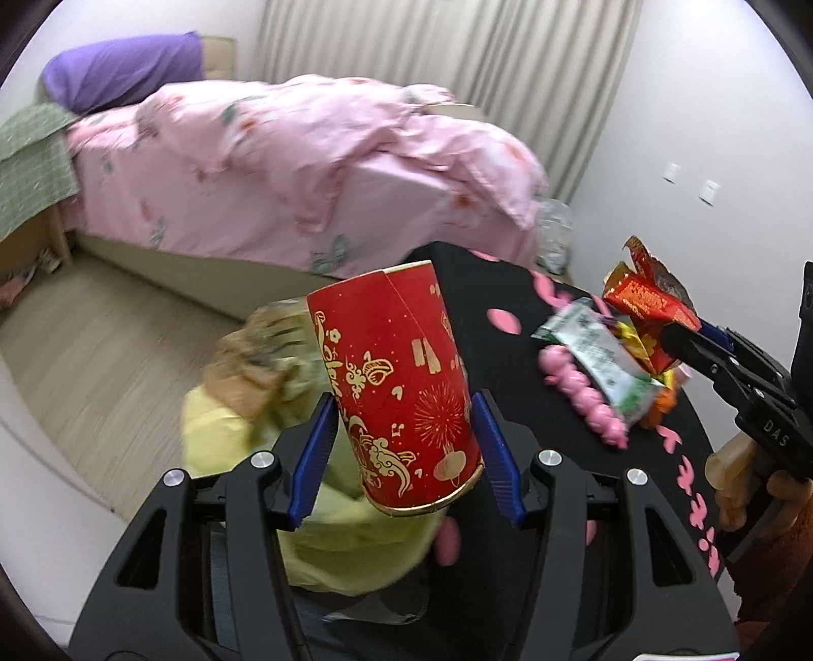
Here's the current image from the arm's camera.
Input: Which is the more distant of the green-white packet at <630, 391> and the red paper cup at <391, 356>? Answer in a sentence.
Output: The green-white packet, it's more distant.
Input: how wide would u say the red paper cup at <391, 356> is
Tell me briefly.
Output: 47 mm or so.
